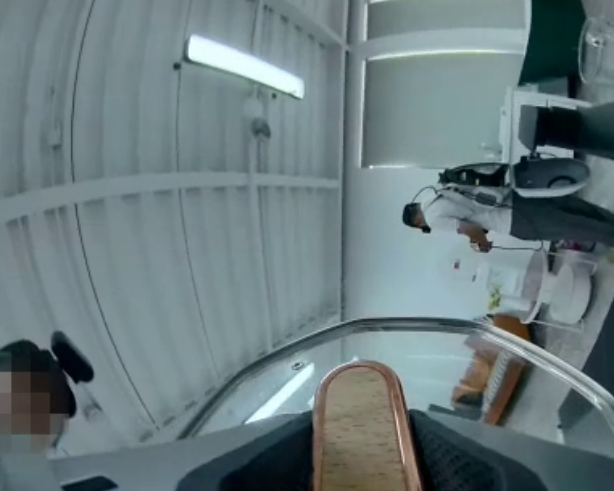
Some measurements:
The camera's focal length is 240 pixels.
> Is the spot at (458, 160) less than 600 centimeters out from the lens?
yep
